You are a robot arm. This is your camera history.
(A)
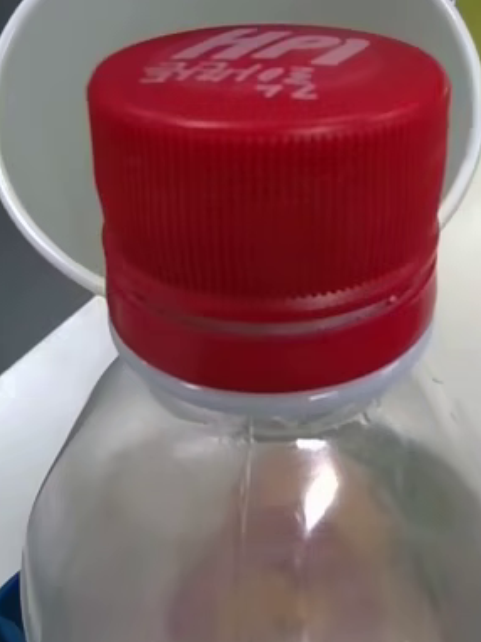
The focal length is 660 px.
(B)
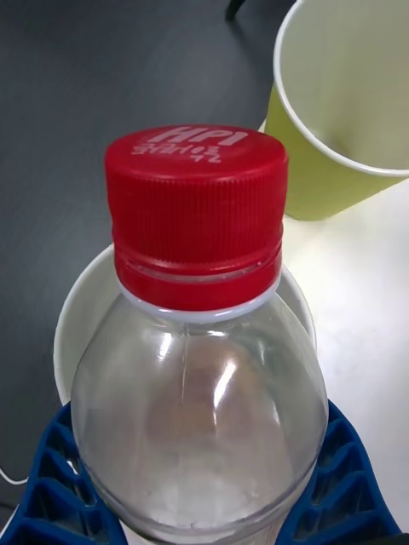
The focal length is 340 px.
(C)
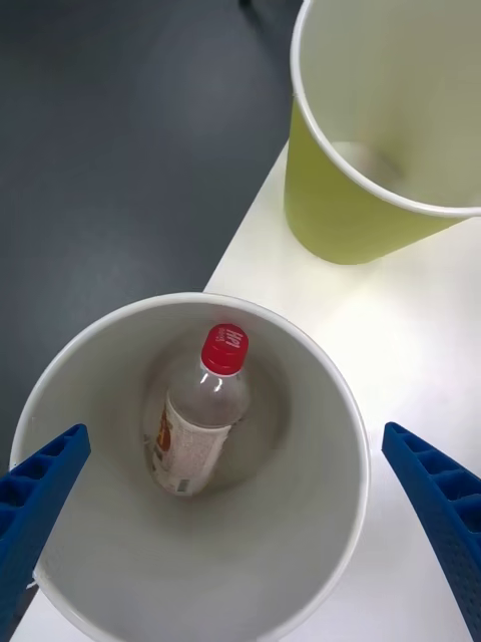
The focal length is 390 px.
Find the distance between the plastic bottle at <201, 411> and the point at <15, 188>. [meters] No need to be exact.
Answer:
1.21
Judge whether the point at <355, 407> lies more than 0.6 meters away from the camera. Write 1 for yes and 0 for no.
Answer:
0
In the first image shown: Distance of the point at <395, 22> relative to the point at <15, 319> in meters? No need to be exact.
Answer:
0.35
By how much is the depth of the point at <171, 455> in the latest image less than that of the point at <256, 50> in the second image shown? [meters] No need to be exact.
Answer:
0.96
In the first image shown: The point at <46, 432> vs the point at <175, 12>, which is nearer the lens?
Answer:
point at <175, 12>
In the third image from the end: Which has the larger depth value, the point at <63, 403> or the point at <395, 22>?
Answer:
point at <63, 403>
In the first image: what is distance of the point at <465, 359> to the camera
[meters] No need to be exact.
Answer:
0.46
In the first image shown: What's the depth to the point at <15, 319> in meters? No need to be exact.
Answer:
0.51
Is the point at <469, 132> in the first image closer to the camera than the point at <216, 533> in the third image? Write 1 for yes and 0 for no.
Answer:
1
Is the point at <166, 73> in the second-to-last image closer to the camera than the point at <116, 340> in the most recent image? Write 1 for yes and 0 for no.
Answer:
0
